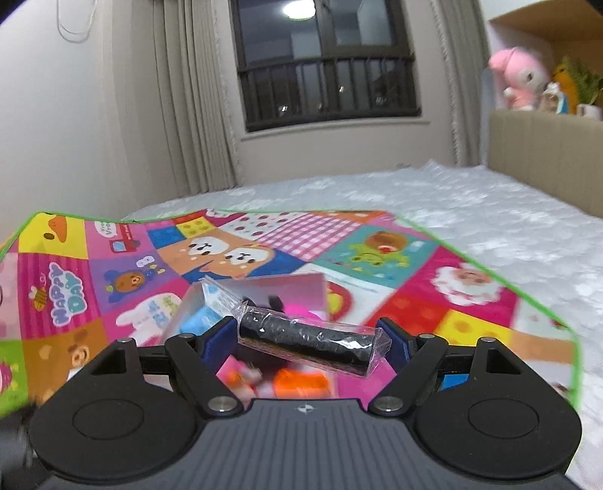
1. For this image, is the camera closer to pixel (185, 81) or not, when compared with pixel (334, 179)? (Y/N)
N
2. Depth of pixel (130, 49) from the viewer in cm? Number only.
117
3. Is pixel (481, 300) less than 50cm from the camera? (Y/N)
Y
